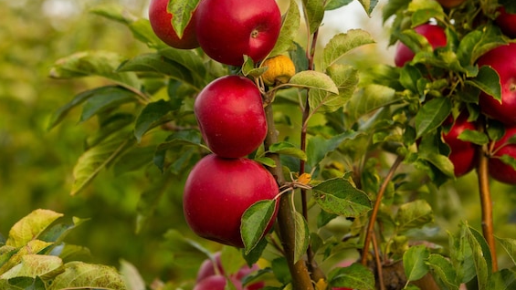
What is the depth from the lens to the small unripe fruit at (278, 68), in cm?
127.7
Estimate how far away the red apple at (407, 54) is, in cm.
148.4
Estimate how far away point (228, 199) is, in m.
1.27
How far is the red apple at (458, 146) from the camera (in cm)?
145.3
